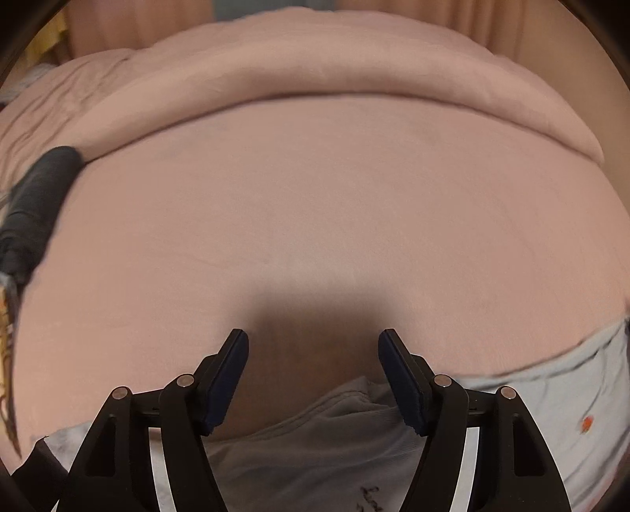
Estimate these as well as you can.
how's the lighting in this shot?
it's fairly dim and warm, with a soft shadow in the lower middle.

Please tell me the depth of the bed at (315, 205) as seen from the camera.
15.6 centimeters

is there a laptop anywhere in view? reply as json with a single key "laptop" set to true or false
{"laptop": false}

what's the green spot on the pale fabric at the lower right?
the spot there is orange, not green, and it's not clear what it is.

